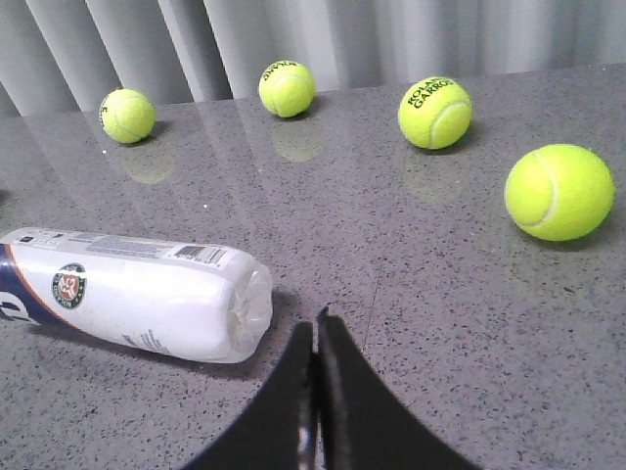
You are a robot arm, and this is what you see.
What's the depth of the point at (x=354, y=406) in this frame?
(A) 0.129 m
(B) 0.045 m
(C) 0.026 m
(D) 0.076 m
(D) 0.076 m
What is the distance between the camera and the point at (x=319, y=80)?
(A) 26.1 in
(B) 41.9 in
(A) 26.1 in
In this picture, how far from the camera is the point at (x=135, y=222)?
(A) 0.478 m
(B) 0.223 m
(A) 0.478 m
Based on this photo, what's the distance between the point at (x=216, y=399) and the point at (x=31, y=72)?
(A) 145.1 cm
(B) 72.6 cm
(B) 72.6 cm
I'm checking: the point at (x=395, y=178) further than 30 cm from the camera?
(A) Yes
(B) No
(A) Yes
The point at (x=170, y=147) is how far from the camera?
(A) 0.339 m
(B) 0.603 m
(B) 0.603 m
